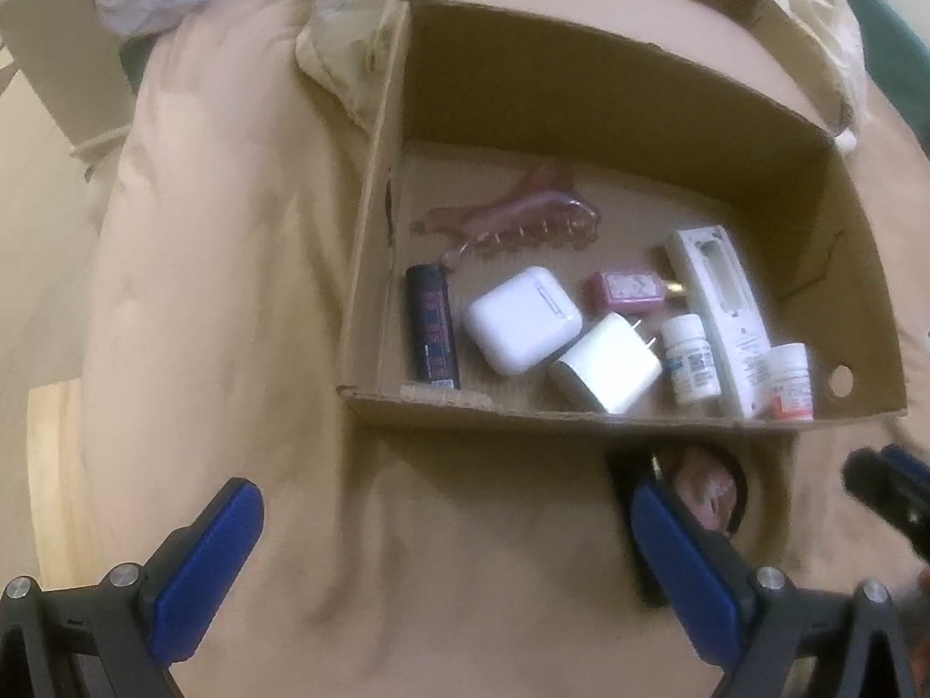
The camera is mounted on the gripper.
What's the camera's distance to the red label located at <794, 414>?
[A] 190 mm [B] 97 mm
A
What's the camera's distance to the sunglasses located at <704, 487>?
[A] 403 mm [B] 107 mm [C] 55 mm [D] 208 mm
D
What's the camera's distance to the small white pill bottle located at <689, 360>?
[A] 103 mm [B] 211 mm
B
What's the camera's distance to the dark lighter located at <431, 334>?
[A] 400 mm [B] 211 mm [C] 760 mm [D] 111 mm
B
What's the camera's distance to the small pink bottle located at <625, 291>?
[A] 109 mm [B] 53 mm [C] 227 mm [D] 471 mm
C
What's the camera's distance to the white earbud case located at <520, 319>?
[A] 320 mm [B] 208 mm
B
